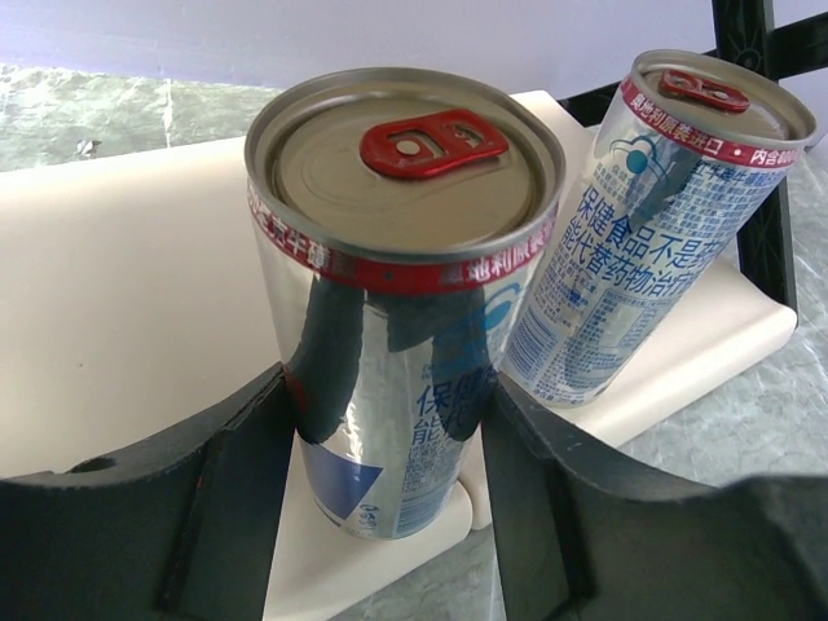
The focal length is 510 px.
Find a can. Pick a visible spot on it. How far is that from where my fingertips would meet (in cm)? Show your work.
Where the fingertips would meet: at (392, 374), depth ≈ 14.9 cm
Can: at (700, 136), depth ≈ 12.9 cm
Forward = object depth - fingertip depth = 12.9 - 14.9 = -2.0 cm
Right of the fingertips ≈ 8.0 cm
Down from the fingertips ≈ -6.3 cm
Straight-line distance = √(forward² + right² + down²) = √((-2.0)² + 8.0² + (-6.3)²) = 10.4 cm
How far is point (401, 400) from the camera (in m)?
0.097
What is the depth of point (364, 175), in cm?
7.9
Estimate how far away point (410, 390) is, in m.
0.094
